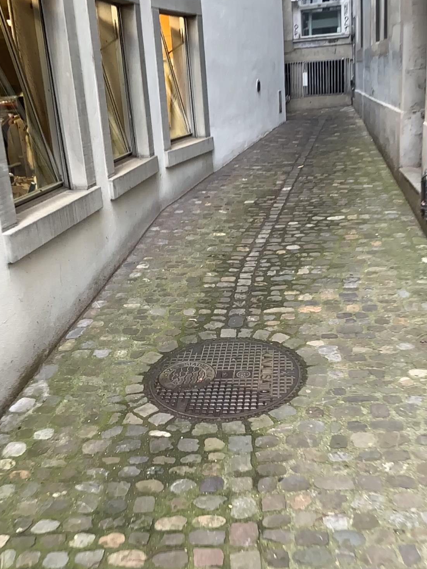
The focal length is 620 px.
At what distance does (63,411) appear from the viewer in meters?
2.70

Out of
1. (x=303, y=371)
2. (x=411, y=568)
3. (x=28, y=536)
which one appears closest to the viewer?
(x=411, y=568)

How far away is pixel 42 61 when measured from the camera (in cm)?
350

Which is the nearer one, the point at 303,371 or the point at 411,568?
the point at 411,568

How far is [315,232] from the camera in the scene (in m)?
4.58

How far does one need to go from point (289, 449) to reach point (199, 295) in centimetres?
155

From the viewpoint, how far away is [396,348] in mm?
2942

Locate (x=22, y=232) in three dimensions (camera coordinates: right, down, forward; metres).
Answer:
(-0.90, -0.25, 2.91)

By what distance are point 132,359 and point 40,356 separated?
0.48m

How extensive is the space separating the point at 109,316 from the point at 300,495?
70.6 inches

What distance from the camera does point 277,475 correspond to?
2195 millimetres

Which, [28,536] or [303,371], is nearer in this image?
[28,536]

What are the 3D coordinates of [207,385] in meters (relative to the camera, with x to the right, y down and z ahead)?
(-0.02, 0.46, 2.81)

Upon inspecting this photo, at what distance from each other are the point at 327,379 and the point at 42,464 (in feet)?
4.06

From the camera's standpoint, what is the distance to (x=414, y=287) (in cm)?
355

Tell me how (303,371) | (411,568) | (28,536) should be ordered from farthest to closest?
(303,371), (28,536), (411,568)

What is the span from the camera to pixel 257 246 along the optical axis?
442 centimetres

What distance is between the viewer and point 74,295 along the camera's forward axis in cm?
358

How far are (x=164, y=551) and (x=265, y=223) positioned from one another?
327cm

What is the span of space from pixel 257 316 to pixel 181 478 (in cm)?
135

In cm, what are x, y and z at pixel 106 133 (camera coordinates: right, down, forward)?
(-70, -99, 401)

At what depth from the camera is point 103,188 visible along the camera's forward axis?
3.89 m
